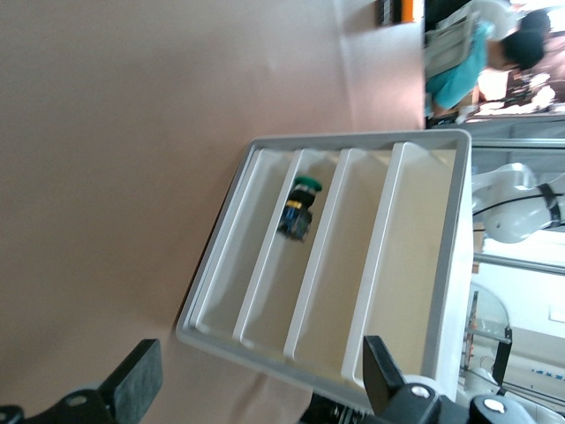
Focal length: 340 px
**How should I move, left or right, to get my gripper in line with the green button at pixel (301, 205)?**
I'm going with right.

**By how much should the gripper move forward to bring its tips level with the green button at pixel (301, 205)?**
Roughly 26.3 centimeters.

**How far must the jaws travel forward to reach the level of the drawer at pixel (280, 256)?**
I'd say 25.8 centimeters.

